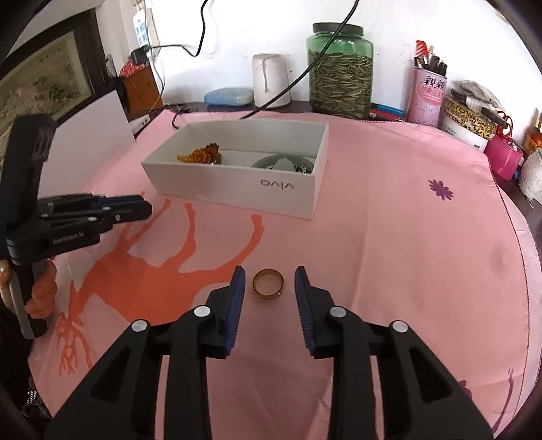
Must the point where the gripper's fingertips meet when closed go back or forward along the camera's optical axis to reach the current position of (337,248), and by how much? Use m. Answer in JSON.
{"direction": "forward", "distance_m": 0.020}

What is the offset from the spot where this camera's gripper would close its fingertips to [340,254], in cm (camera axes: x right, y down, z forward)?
(5.1, -1.3, 1.7)

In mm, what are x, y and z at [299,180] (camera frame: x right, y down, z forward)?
(21, -29, 144)

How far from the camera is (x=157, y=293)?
0.456ft

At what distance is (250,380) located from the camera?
96mm

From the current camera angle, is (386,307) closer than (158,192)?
Yes

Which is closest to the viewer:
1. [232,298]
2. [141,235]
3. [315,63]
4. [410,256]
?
[232,298]

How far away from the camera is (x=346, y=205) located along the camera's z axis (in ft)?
0.579

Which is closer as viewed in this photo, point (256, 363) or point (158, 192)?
point (256, 363)

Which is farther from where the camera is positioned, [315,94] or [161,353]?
[315,94]

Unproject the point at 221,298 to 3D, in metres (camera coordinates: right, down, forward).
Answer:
(-0.022, 0.035, 0.089)

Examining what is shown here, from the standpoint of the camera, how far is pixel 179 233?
17.8 cm

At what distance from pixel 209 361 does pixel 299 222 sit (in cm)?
12.5

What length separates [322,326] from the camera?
0.237 ft

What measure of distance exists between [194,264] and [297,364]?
0.106 m

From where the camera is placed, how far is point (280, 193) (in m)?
0.160

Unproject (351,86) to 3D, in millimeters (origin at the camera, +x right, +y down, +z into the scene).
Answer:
(128, -212, 257)

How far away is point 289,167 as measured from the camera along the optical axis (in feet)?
0.607

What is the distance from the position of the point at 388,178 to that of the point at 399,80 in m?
0.254

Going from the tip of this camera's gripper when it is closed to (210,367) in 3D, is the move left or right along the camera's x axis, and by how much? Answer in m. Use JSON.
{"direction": "left", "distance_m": 0.038}

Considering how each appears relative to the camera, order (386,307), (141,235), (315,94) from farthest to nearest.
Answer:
(315,94), (141,235), (386,307)

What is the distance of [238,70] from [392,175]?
1.390 feet

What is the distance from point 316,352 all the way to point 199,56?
2.037 ft

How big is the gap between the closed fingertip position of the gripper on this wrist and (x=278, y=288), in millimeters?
11

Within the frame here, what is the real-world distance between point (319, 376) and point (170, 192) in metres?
0.220

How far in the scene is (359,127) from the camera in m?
0.274

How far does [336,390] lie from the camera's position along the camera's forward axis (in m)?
0.044
